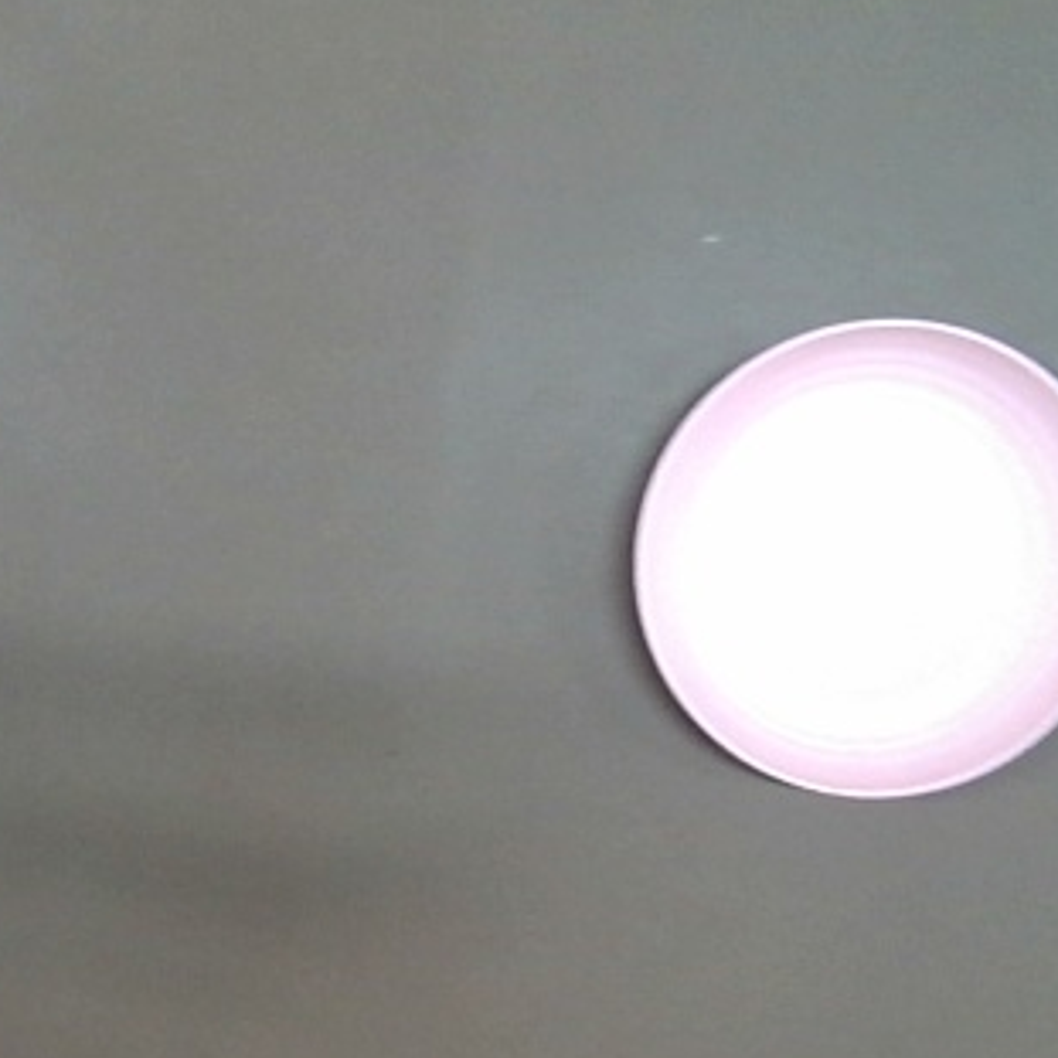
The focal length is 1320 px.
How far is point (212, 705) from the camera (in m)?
0.609
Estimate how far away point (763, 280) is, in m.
0.552
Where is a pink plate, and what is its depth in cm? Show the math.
Location: (886, 522)
Opposite edges: (882, 321), (882, 794)
Span in pixels = 794 − 321 = 473 px
Real span ≈ 19.6 cm
Distance from the camera = focal length × real span / span in pixels = 1320 × 19.6 / 473 = 54.7 cm
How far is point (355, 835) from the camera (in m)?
0.609
